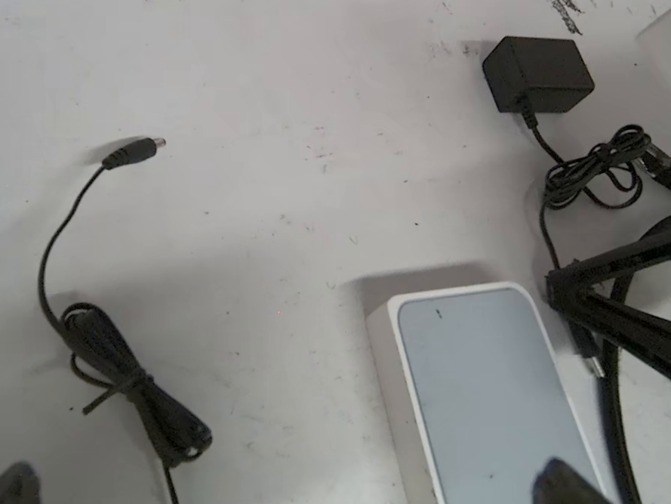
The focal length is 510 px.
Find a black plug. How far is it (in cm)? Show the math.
Pixel: (144, 148)
Endpoints: (101, 161), (164, 143)
Size in pixels = √((164 − 101)² + (161 − 143)²) = 66 px
Real size ≈ 2.7 cm
Depth = focal length × real size / size in pixels = 510 × 2.7 / 66 = 20.9 cm
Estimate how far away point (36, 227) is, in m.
0.199
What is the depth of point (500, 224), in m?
0.260
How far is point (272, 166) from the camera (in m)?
0.240
